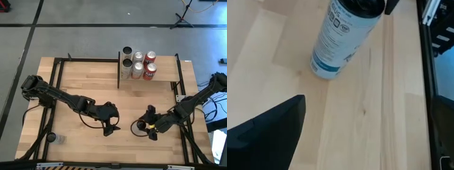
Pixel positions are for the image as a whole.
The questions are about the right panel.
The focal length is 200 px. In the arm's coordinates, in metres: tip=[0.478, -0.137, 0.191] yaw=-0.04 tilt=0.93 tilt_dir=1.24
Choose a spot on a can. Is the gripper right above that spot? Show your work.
Can: at (346, 27)
Going straight down, the gripper lands at: (307, 150)
Error right in the picture ~ 0.007 m
Error up in the picture ~ 0.105 m
Picture right, in the arm's axes = (cos(yaw), sin(yaw)) = (cos(-0.04), sin(-0.04)) = (0.999, -0.040)
Picture up, in the arm's axes = (-sin(yaw), cos(yaw)) = (0.040, 0.999)
Move = error right * picture right + error up * picture up = 0.007 * (0.999, -0.040) + 0.105 * (0.040, 0.999) = (0.011, 0.105) m
Target = tip + move = (0.478, -0.137) + (0.011, 0.105) = (0.489, -0.032) m
Distance to move = sqrt(0.011**2 + 0.105**2) = 0.106 m
Lined up (within 0.02 m)? 0.106 >= 0.02, so no
